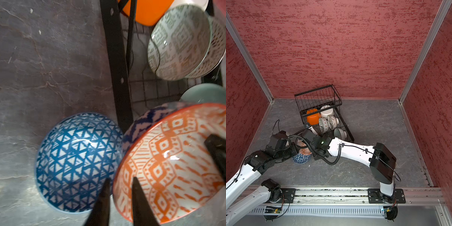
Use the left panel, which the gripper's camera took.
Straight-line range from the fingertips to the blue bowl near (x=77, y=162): 11 centimetres.
